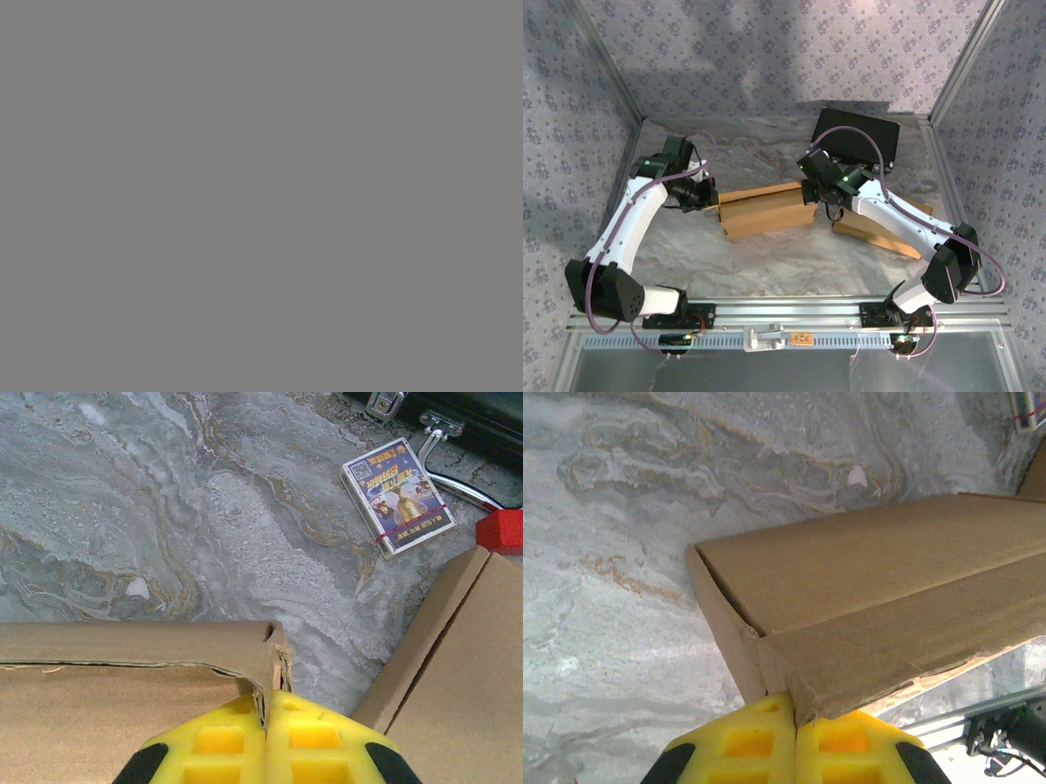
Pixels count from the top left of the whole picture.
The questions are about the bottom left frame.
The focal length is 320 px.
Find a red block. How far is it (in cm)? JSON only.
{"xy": [500, 529], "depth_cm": 24.4}
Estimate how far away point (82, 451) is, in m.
0.300
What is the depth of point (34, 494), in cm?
29.6
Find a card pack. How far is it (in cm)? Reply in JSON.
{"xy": [398, 492], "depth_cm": 26.2}
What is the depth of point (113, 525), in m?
0.288
